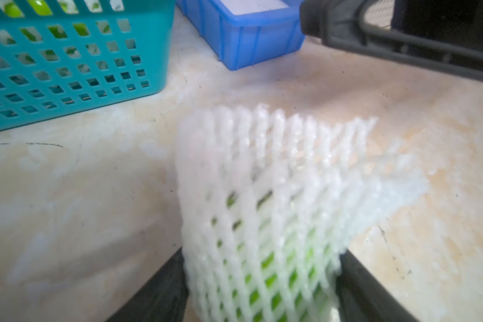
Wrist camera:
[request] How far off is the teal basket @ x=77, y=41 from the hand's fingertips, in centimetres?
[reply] 15.1
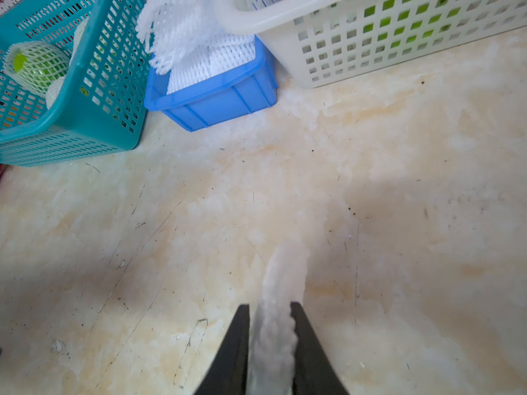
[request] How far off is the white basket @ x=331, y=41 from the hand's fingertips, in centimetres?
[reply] 17.6
